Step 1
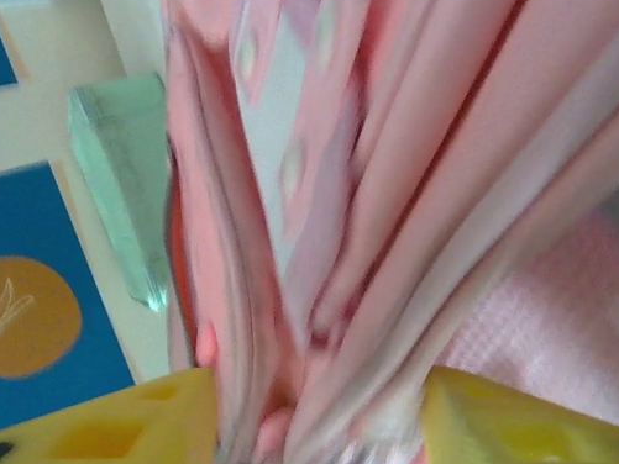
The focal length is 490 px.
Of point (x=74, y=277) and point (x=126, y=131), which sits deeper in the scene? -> Point (x=74, y=277)
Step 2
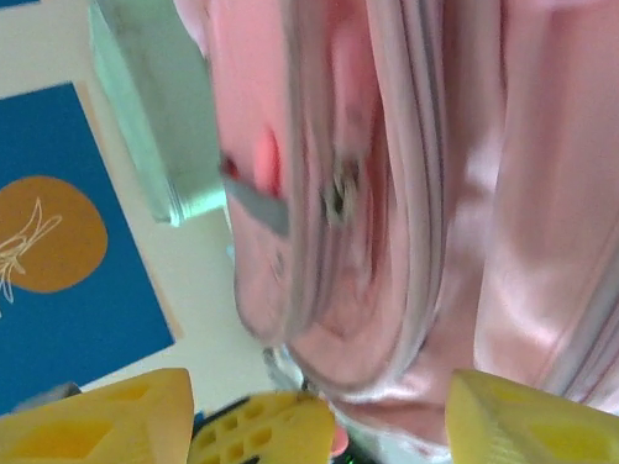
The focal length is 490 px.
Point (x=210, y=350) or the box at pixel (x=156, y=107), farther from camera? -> Point (x=210, y=350)
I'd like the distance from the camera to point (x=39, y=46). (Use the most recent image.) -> 639mm
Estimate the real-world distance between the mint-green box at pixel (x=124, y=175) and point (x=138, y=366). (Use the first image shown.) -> 349mm
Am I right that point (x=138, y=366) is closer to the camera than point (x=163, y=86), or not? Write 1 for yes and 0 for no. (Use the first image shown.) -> 0
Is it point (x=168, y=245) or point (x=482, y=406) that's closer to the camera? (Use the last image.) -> Point (x=482, y=406)
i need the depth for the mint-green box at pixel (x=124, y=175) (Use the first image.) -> 498mm
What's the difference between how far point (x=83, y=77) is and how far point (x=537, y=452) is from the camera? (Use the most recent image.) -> 601mm
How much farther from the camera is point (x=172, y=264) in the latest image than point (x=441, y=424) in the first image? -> 662mm
